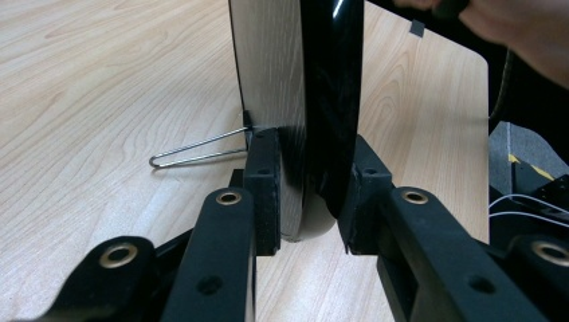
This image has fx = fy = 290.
Given the spot at pixel <2, 172> and the spot at pixel <287, 146>, the farther one from the lens is the spot at pixel <2, 172>.
The estimated depth of the spot at pixel <333, 133> from the camera is 7.5 centimetres.
The spot at pixel <152, 118> sits 23.1 centimetres from the camera.
